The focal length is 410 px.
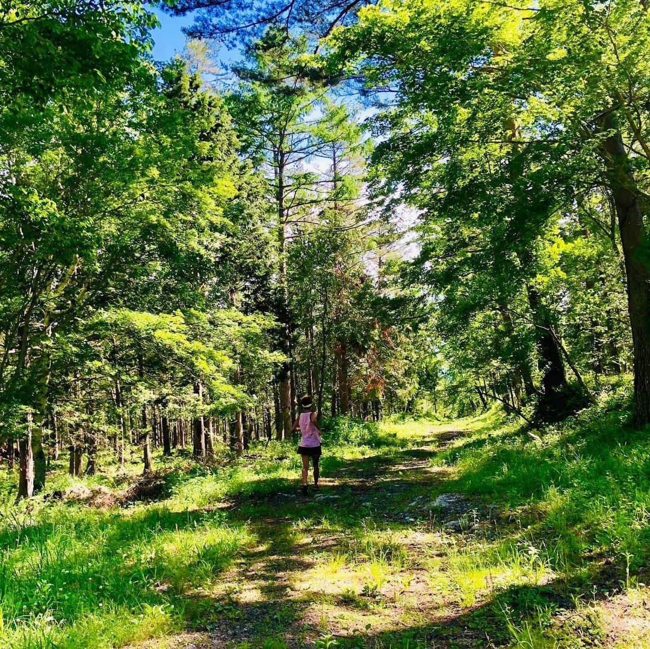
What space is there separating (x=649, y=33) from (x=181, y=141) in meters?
8.29

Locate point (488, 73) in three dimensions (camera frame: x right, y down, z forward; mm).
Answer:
(2751, -4236, 6938)

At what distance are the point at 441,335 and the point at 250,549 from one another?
399 inches

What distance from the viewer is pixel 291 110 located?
16.2m

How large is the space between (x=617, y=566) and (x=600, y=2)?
6.89 meters

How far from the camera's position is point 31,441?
40.3 feet

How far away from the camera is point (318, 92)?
522 inches

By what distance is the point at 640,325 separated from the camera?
7598 millimetres

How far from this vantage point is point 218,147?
1526 centimetres

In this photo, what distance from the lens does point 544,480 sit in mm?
6082

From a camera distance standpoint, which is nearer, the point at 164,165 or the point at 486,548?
the point at 486,548

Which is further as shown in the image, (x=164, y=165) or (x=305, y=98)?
(x=305, y=98)

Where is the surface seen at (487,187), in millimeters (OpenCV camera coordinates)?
(3036, -2557, 7711)

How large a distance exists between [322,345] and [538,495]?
51.3 feet

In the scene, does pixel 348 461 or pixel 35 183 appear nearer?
pixel 35 183

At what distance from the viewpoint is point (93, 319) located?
10203 millimetres

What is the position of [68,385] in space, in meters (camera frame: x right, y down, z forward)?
(-7.75, 1.86, 12.47)

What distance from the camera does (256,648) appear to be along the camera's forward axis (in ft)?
9.66

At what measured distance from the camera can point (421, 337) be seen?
24.1 m

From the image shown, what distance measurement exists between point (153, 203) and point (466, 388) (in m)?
13.6

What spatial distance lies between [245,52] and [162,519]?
377 inches

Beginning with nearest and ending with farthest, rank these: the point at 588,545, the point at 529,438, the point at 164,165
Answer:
the point at 588,545
the point at 164,165
the point at 529,438

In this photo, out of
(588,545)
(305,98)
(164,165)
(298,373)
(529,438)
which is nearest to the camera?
(588,545)
